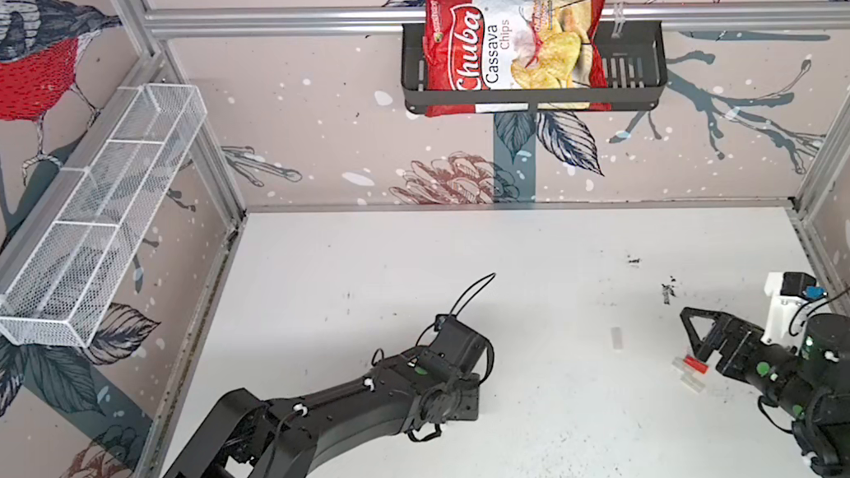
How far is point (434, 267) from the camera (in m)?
1.132
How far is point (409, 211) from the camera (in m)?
1.254
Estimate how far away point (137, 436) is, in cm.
94.6
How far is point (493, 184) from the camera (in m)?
1.247
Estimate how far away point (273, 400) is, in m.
0.513
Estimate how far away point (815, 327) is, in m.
0.609
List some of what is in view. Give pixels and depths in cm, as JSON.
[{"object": "white wire mesh shelf", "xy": [95, 235], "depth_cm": 77.1}]
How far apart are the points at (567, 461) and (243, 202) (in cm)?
84.7
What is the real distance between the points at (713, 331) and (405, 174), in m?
0.723
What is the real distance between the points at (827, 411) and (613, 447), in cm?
37.3
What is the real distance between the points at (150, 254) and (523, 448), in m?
0.691
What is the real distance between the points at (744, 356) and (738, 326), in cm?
3.6
